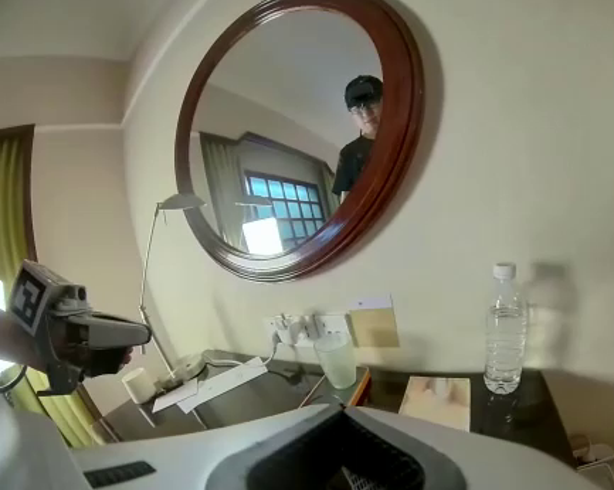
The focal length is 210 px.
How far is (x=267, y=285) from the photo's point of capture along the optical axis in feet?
1.93

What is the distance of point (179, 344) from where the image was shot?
1.13 meters

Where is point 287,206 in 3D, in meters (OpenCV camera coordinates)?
(-0.046, -0.090, 0.508)

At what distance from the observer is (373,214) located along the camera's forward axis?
372 millimetres

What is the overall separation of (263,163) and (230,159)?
143 mm

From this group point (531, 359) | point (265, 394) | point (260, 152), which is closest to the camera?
point (531, 359)

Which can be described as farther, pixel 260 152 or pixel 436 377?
pixel 260 152

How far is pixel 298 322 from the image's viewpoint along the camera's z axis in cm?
51.0

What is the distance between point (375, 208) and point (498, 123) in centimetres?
25.7

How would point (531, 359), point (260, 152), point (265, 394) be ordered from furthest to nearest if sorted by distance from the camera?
point (260, 152)
point (265, 394)
point (531, 359)

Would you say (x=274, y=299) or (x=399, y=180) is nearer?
(x=399, y=180)

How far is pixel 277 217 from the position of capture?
532 mm

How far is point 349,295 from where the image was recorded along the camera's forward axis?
442 millimetres

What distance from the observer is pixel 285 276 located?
512mm

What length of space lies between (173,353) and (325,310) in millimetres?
1271

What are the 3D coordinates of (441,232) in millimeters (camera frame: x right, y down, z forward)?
(228, -30, 326)

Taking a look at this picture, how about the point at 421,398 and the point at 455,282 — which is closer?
the point at 421,398

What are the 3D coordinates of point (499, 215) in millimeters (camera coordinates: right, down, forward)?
(303, -64, 267)

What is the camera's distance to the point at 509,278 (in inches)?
8.44

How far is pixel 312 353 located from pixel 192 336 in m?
0.77

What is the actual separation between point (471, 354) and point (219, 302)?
2.592 ft

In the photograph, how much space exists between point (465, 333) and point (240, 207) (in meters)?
0.63

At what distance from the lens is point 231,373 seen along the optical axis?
1.906 ft
